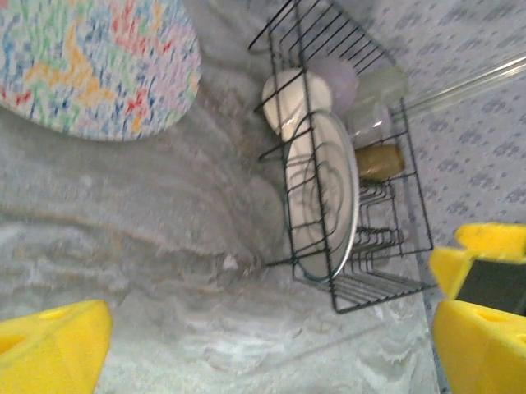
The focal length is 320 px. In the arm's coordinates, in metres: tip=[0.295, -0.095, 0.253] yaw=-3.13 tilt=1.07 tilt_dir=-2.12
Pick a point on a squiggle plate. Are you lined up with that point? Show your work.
Squiggle plate: at (103, 70)
Spot straight below the gripper: (60, 324)
Offset right in the image ≈ -0.020 m (as if seen from straight overhead; perspective puts the point's pixel right of the landing spot)
Offset up in the image ≈ 0.231 m
Image right, in the arm's axes = (cos(yaw), sin(yaw)) = (cos(-3.13), sin(-3.13)) = (-1.000, -0.012)
Image up, in the arm's axes = (-sin(yaw), cos(yaw)) = (0.012, -1.000)
Move = offset right × image right + offset up × image up = -0.020 × (-1.000, -0.012) + 0.231 × (0.012, -1.000) = (0.023, -0.231) m
Target = tip + move = (0.295, -0.095) + (0.023, -0.231) = (0.318, -0.326) m
Length of the move = √(0.023² + (-0.231)²) = 0.232 m
Lined up (within 0.02 m)? 0.232 ≥ 0.02, so no
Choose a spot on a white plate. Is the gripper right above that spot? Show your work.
White plate: at (337, 160)
Spot straight below the gripper: (60, 324)
Offset right in the image ≈ 0.189 m
Offset up in the image ≈ 0.163 m
Image right, in the arm's axes = (cos(yaw), sin(yaw)) = (cos(-3.13), sin(-3.13)) = (-1.000, -0.012)
Image up, in the arm's axes = (-sin(yaw), cos(yaw)) = (0.012, -1.000)
Move = offset right × image right + offset up × image up = 0.189 × (-1.000, -0.012) + 0.163 × (0.012, -1.000) = (-0.187, -0.165) m
Target = tip + move = (0.295, -0.095) + (-0.187, -0.165) = (0.108, -0.260) m
Length of the move = √((-0.187)² + (-0.165)²) = 0.249 m
Lined up (within 0.02 m)? 0.249 ≥ 0.02, so no
